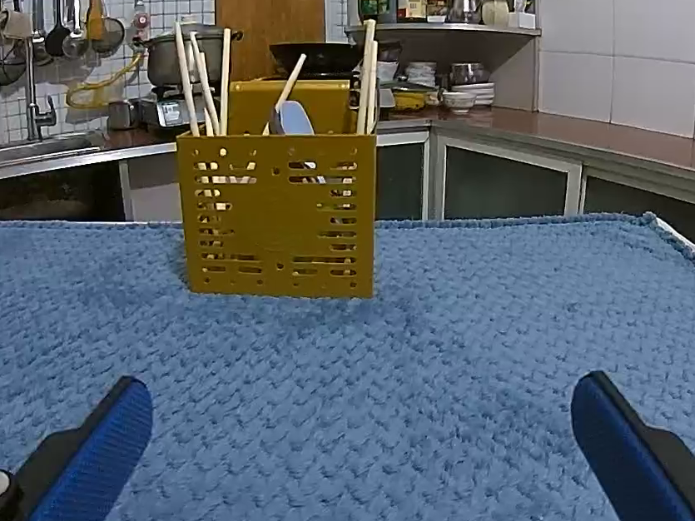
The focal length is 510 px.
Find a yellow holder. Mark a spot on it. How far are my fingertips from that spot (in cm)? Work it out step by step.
Where the fingertips would meet: pixel (362, 368), depth ≈ 12.9 cm
Yellow holder: pixel (280, 210), depth ≈ 38.3 cm
Ahead = object depth - fingertip depth = 38.3 - 12.9 = 25.4 cm
Right of the fingertips ≈ -5.9 cm
Down from the fingertips ≈ -4.8 cm
Total distance = √(ahead² + right² + down²) = √(25.4² + (-5.9)² + (-4.8)²) = 26.5 cm
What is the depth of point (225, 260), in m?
0.40
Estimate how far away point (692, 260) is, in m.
0.46
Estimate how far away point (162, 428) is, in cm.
24.5
